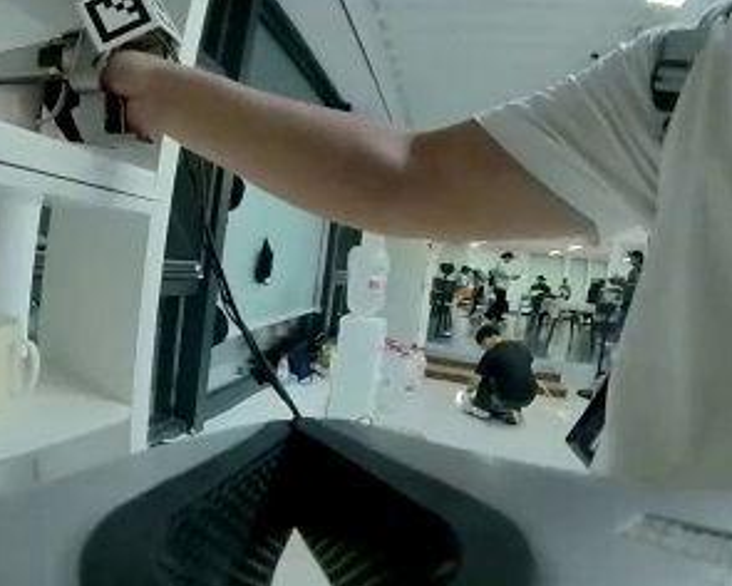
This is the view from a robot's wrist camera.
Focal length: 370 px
the spot at pixel (55,120) observed depth:
27cm.
the spot at pixel (408,361) observed depth:
329cm.
the spot at pixel (557,376) observed depth:
446cm.
the spot at pixel (249,261) observed depth:
194cm.
the spot at pixel (522,6) observed depth:
196cm.
the spot at pixel (279,237) observed depth:
227cm.
the spot at pixel (410,408) depth:
308cm.
3D dist the spot at pixel (55,120) to the spot at pixel (557,376):
507cm.
